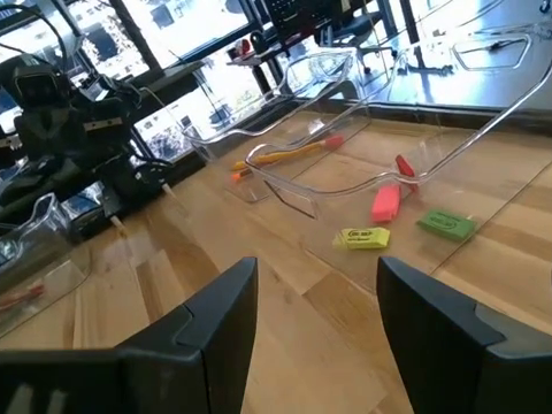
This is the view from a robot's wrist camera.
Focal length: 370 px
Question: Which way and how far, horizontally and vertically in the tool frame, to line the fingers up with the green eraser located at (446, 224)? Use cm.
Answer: 12.6 centimeters right and 7.0 centimeters down

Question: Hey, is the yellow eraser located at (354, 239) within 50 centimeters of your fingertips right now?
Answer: yes

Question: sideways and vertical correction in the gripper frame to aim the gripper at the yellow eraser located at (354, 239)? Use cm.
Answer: 5.2 centimeters right and 9.2 centimeters down

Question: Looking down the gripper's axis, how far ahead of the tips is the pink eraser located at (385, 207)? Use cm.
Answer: ~24.7 centimeters

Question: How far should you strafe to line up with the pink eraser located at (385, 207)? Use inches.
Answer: 3.4 inches right

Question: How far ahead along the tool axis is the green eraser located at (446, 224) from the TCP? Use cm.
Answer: ~19.6 centimeters

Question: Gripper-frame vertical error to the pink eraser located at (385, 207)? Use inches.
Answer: 2.9 inches down

